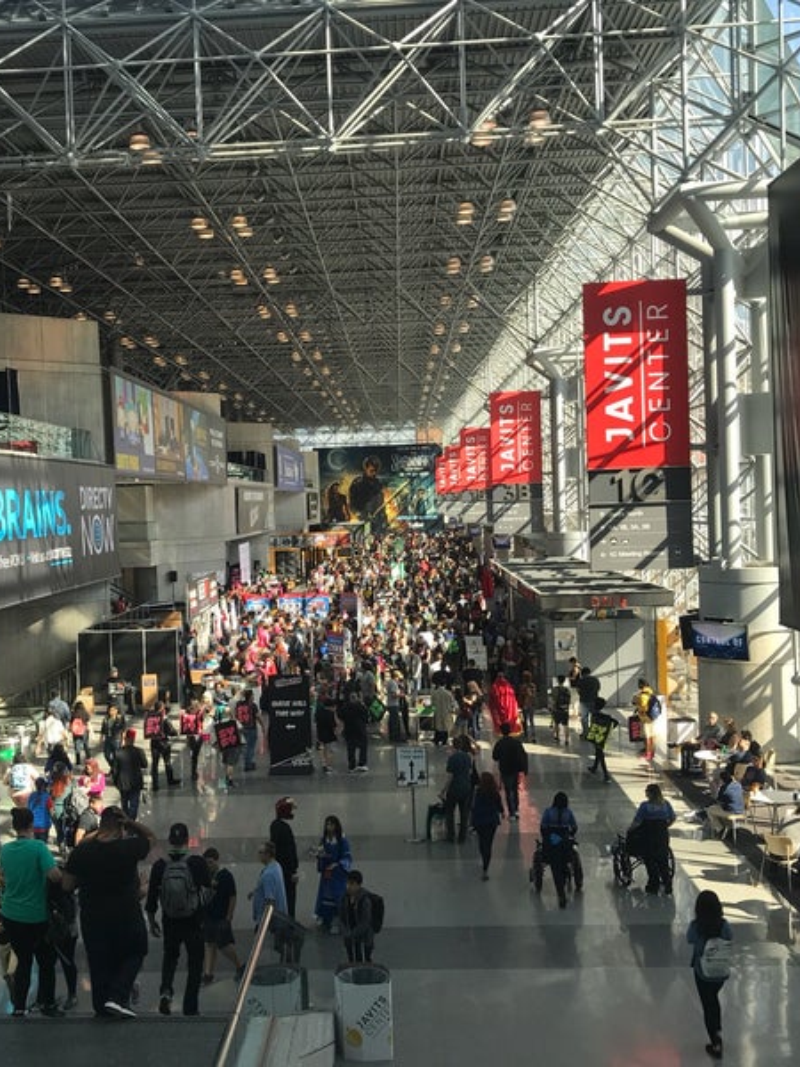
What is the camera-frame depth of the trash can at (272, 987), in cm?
660.2
